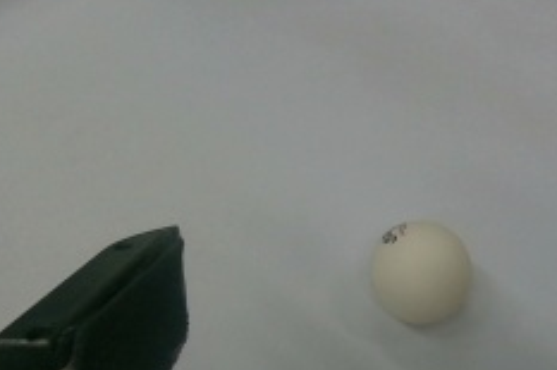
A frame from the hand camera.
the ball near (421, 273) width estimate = 4 centimetres
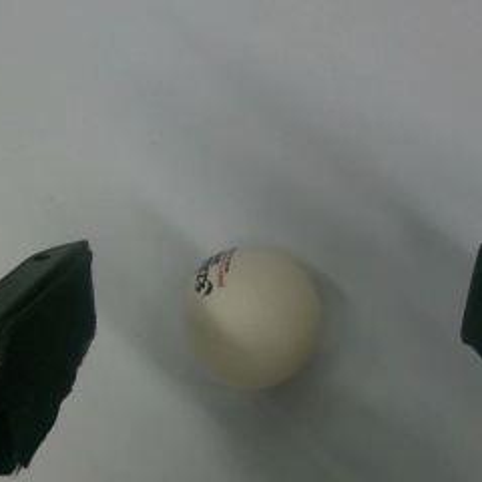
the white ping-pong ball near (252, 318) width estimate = 4 centimetres
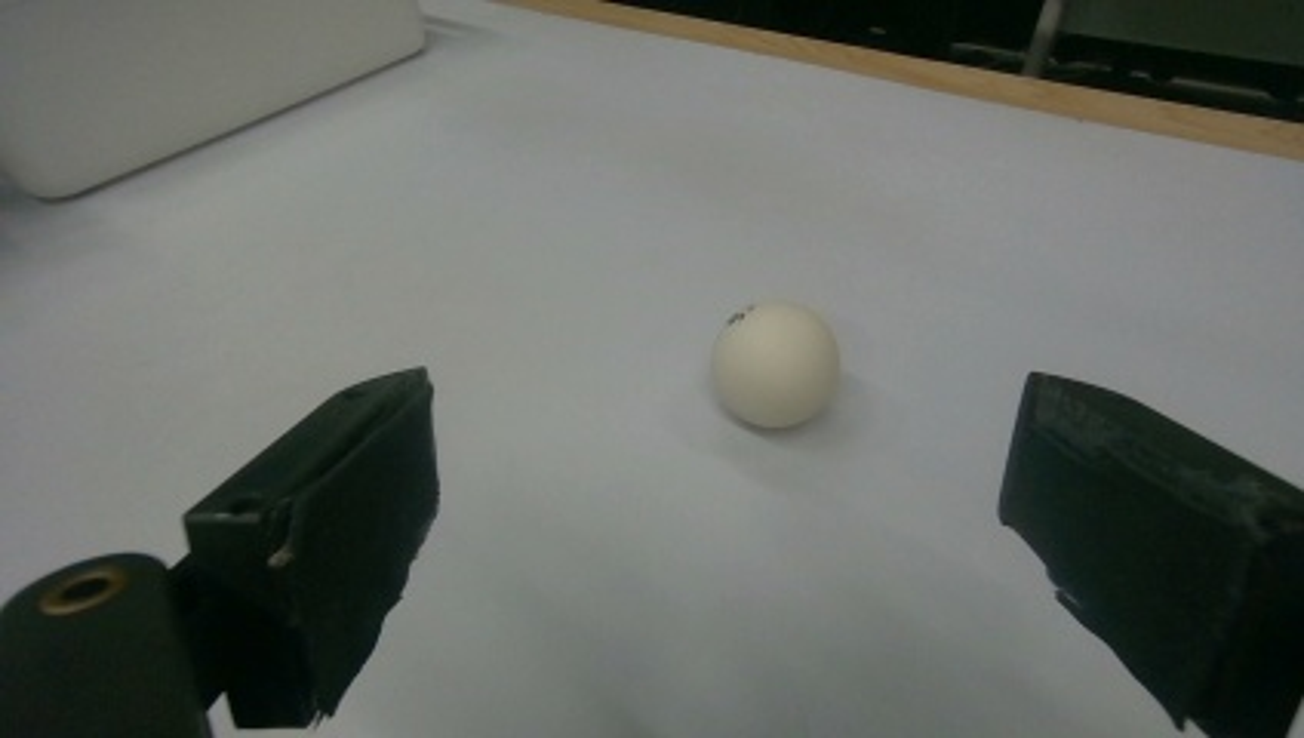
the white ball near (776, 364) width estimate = 4 centimetres
